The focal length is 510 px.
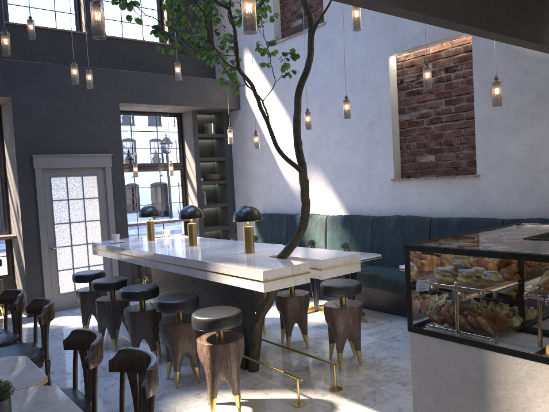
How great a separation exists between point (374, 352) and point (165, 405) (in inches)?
79.0

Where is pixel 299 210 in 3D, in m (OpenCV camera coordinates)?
(0.39, 0.07, 8.12)

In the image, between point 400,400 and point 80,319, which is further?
point 80,319

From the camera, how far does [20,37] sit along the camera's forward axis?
7.63 metres

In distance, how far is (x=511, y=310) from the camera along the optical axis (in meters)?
2.20

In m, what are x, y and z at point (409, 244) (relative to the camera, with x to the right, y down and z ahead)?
(0.69, 0.20, 2.60)

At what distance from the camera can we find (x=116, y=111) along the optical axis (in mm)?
7769

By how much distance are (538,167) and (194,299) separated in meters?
3.66

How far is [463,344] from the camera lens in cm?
239

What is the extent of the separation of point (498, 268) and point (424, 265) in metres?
0.38

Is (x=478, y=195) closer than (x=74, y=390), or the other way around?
(x=74, y=390)

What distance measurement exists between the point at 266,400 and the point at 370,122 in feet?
13.7

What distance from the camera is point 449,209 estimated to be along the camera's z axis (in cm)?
601

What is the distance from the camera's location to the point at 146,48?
8.86m

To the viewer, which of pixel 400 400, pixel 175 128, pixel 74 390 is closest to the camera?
pixel 74 390

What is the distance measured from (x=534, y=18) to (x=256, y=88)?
572 centimetres

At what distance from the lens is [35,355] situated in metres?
3.69

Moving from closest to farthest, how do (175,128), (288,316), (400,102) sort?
(288,316) < (400,102) < (175,128)

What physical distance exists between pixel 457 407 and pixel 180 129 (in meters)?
7.65

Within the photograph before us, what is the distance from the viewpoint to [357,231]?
22.7 ft

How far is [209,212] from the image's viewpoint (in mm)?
9655

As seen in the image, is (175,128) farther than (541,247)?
Yes

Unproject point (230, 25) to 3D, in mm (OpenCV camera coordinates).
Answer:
(-790, -3260, 9229)
